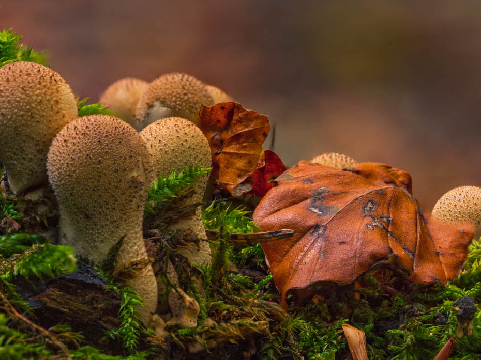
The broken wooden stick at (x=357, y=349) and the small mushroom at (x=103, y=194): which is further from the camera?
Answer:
broken wooden stick
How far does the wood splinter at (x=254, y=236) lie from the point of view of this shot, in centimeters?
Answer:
16.5
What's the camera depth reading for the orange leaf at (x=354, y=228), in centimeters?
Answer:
17.6
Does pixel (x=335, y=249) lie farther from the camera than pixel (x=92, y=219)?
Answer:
Yes.
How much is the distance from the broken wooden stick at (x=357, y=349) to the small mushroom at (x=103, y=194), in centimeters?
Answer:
7.4
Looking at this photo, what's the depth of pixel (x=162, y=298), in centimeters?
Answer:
14.8
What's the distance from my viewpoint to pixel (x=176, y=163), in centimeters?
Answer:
15.6
